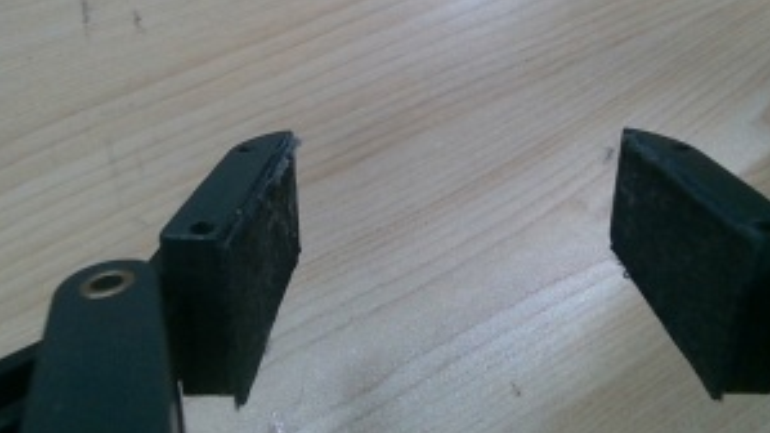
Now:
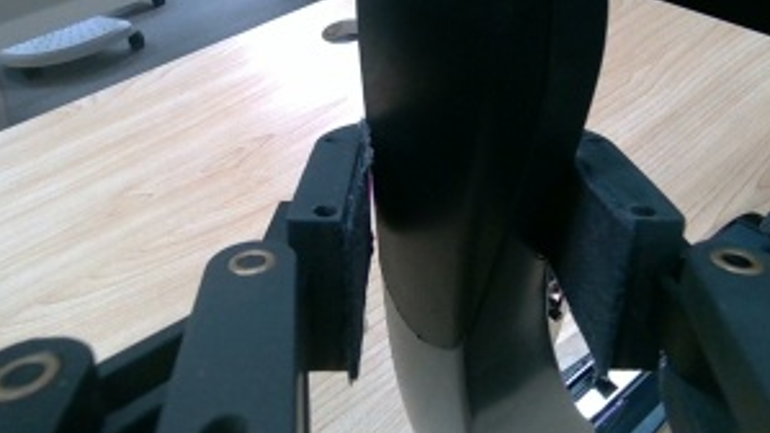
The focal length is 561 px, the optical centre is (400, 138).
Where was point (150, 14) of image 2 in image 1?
out of view
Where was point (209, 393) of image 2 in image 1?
on the gripper
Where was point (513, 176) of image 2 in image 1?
moved
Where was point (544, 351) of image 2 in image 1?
on the gripper
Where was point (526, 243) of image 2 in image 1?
on the gripper
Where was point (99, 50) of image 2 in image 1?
out of view
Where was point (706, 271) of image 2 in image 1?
on the gripper
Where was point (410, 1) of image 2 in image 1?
moved
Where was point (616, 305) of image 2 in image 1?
on the gripper
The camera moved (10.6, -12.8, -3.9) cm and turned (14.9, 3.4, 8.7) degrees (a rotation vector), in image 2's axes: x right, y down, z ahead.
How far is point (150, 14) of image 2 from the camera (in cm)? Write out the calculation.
Match in image 1: out of view, so can't triangulate
Estimated depth: about 205.7 cm
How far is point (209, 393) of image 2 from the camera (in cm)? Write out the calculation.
Match in image 1: it moves with the camera, so can't triangulate
Estimated depth: about 5.0 cm
